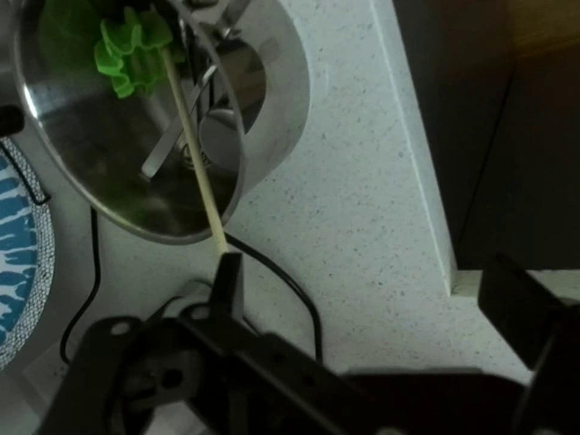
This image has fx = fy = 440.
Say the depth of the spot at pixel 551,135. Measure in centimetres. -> 58.6 cm
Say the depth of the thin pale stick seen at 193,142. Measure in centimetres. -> 27.1 cm
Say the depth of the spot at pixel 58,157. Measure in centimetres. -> 30.0 cm
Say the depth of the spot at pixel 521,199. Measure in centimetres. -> 47.0 cm
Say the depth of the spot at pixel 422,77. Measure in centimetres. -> 32.6 cm
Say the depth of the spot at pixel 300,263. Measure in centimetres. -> 38.7 cm
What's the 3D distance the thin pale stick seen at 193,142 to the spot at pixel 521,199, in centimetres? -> 36.2 cm
